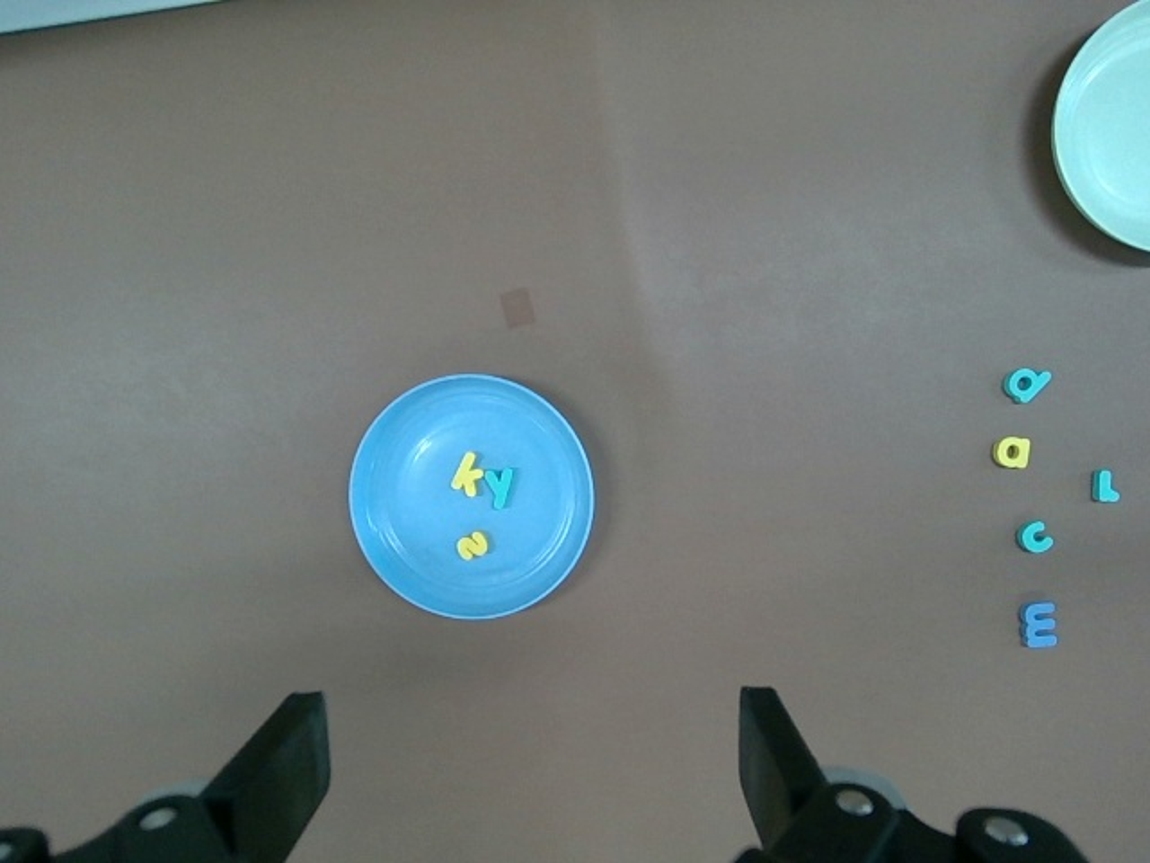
For my lab report, what is the width of the blue plate seen at 414,520?
[A] 31 centimetres
[B] 48 centimetres
[C] 20 centimetres

C

what depth is the blue plate seen at 414,520 at
[A] 29 centimetres
[B] 58 centimetres

B

